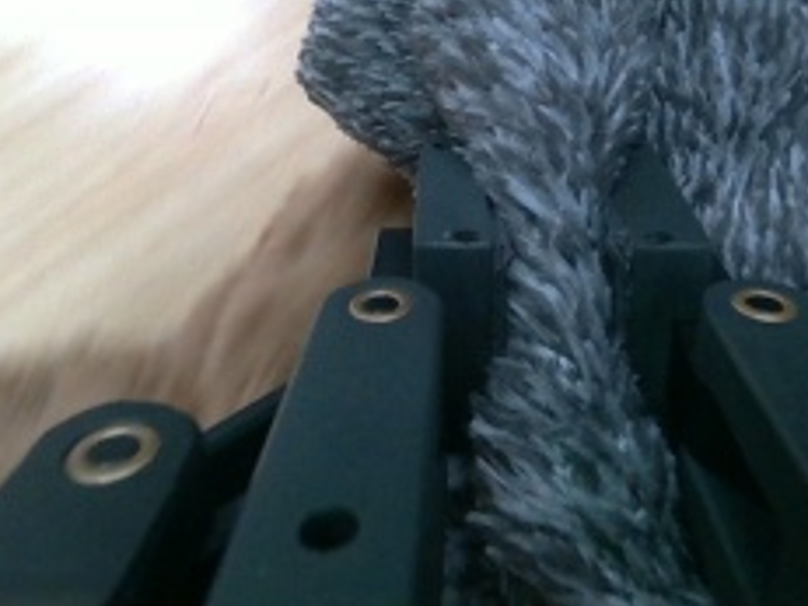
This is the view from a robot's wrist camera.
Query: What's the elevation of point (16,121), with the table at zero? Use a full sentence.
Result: Point (16,121) is 0.0 centimetres above the table.
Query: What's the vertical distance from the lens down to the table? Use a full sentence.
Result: The camera is 22.2 centimetres above the table.
